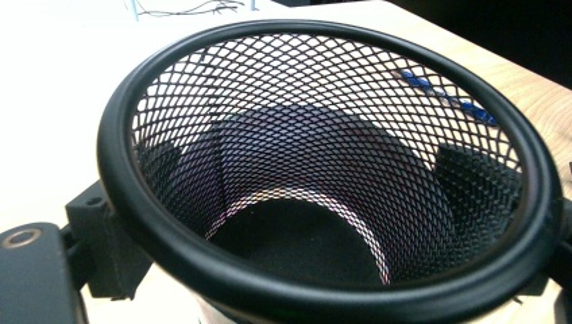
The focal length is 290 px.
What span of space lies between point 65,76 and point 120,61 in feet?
0.185

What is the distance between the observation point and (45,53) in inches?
12.66

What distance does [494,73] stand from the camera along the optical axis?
1.438 feet

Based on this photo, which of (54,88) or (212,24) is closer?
(54,88)

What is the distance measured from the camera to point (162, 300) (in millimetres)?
164

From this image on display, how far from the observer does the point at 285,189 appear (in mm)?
158

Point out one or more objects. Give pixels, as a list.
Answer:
- cup [324,182]

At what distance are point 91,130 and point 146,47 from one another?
0.158m

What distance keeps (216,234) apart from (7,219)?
0.153 m

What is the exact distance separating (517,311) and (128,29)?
1.609 ft

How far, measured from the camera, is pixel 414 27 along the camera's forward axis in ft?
1.747

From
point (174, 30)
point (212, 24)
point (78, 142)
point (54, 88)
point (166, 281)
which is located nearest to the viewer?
point (166, 281)

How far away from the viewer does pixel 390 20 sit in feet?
1.770

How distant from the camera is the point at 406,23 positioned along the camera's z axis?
53.9 cm

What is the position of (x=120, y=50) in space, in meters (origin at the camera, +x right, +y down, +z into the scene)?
(-0.196, -0.133, 0.345)

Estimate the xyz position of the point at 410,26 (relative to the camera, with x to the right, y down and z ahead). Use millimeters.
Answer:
(228, -249, 534)

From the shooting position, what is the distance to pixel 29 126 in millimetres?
242

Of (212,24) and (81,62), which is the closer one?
(81,62)
